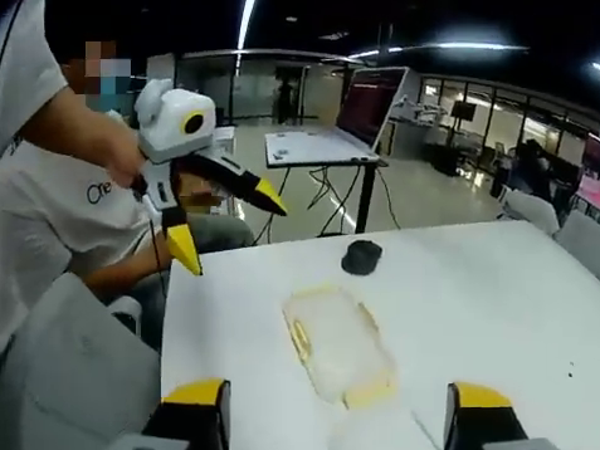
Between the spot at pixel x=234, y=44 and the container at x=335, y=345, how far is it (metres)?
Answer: 6.042 metres
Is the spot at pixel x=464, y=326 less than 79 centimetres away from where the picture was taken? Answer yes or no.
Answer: yes
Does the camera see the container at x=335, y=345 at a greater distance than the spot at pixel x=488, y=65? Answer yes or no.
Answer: no
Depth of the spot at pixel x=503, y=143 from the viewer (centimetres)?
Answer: 355.3 centimetres
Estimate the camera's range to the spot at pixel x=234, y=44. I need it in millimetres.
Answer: 4566 millimetres
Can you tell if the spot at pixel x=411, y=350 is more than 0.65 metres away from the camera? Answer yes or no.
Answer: no
